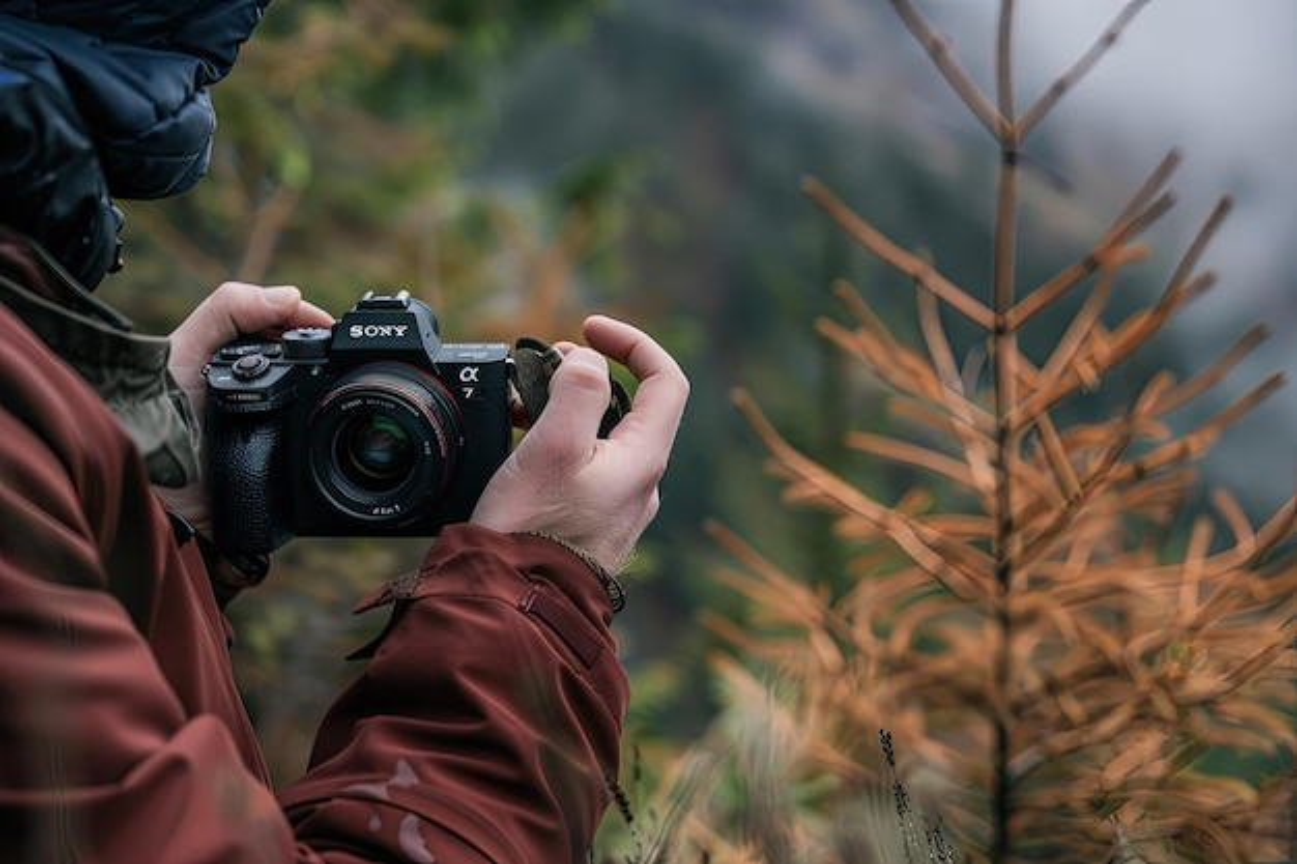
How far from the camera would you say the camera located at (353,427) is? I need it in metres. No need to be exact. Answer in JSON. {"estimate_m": 1.08}
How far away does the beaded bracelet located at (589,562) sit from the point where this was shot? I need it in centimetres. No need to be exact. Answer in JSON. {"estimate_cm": 98}
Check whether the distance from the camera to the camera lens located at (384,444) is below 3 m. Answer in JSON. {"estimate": true}
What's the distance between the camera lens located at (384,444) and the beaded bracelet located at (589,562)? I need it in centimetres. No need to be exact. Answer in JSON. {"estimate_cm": 14}
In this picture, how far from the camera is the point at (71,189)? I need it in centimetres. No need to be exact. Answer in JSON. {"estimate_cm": 89}
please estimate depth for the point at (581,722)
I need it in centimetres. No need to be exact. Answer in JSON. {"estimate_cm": 94}
